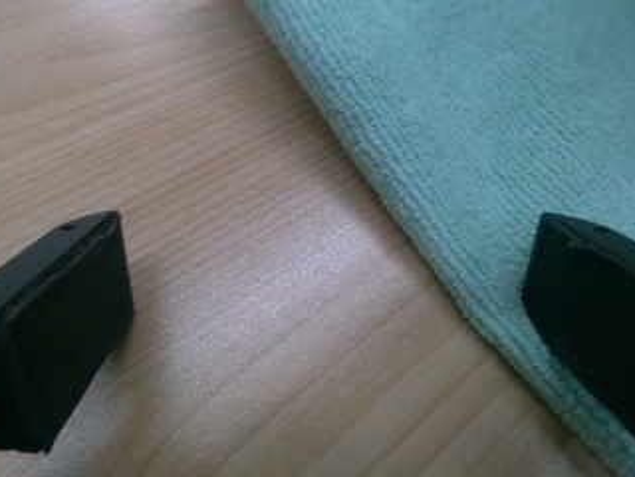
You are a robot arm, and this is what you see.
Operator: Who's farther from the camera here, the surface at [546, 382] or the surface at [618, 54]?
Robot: The surface at [618, 54].
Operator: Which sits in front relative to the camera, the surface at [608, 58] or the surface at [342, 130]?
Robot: The surface at [342, 130].
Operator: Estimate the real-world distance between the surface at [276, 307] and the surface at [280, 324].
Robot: ~4 mm.
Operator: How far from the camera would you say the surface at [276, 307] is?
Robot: ~98 mm.
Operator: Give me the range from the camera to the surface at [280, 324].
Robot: ~97 mm.
